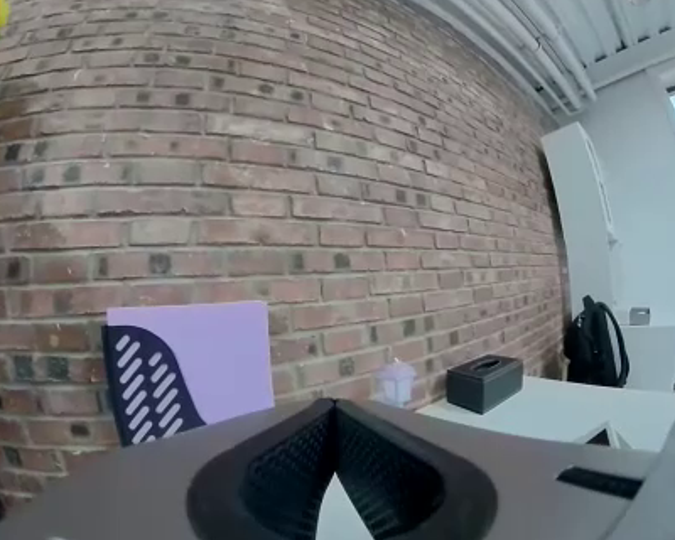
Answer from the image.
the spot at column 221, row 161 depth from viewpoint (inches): 19
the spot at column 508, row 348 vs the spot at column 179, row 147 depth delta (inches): 18
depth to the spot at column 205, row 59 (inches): 18
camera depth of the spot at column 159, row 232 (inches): 16
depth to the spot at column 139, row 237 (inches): 15
